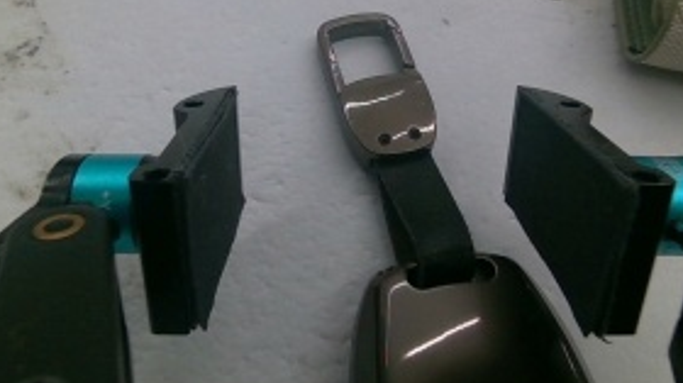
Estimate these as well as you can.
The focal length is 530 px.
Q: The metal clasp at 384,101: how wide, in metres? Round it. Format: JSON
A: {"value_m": 0.02}
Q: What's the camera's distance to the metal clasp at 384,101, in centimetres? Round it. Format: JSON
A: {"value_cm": 12}
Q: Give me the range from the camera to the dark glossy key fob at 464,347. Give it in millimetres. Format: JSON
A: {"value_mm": 79}
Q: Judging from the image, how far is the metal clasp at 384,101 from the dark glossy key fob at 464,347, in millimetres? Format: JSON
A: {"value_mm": 59}
